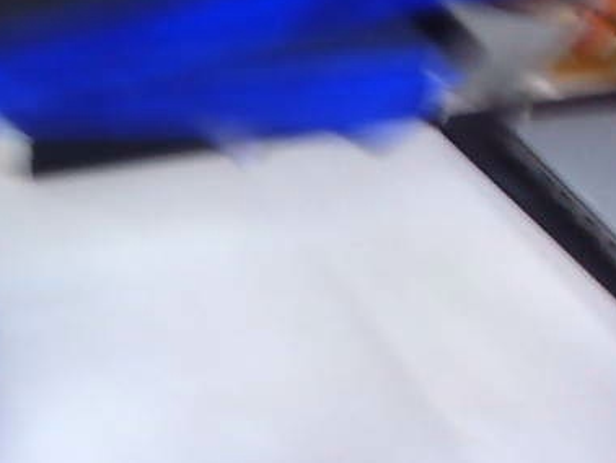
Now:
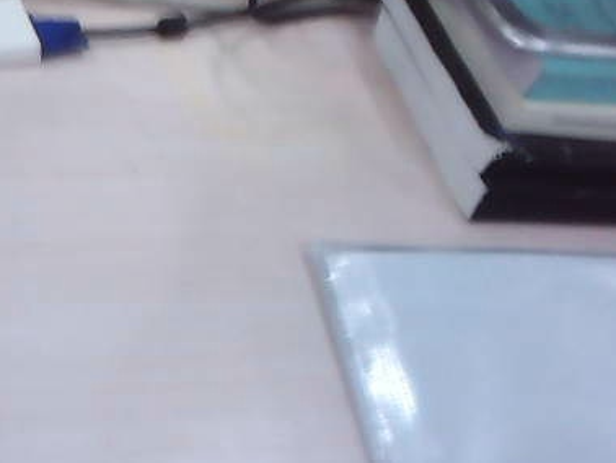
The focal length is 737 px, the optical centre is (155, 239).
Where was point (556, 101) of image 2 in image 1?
hidden
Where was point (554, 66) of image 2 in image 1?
out of view
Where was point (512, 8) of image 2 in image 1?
out of view
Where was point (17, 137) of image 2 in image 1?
out of view
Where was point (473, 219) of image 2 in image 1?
[26, 177]
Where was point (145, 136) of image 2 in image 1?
out of view
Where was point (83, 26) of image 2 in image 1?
out of view
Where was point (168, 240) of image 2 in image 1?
out of view
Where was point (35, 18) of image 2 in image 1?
out of view
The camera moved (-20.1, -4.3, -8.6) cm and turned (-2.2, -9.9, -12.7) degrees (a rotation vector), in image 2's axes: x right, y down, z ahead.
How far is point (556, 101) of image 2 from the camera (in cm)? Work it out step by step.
Same point in image 1: hidden, so can't triangulate
Depth ≈ 47.6 cm
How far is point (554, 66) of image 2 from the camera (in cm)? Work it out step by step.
Same point in image 1: out of view, so can't triangulate
Depth ≈ 46.0 cm
